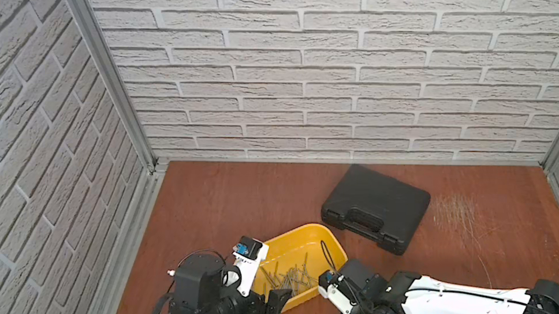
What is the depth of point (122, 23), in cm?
94.5
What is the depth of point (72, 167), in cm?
89.0
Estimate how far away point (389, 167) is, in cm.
123.2
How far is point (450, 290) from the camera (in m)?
0.592
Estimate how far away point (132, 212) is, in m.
1.169
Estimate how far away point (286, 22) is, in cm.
94.2
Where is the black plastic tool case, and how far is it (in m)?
(389, 210), 1.043 m
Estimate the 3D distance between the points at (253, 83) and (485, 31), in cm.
56.8
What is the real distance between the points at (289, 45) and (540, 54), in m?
0.604
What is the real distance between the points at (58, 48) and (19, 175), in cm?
28.6
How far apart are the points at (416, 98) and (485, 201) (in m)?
0.339
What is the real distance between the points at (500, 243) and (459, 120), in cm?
35.5
